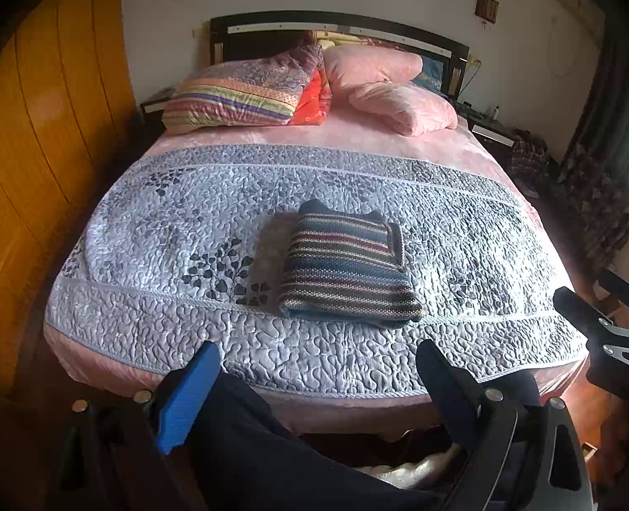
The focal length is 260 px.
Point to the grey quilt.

(159, 245)

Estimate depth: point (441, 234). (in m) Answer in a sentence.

The camera sees point (441, 234) at a depth of 0.671 metres.

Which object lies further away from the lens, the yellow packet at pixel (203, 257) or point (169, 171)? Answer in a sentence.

I can't see the yellow packet here.

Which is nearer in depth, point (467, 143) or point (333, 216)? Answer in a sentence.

Of point (467, 143) and point (333, 216), the shallower in depth is point (333, 216).

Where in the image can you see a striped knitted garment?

(345, 265)

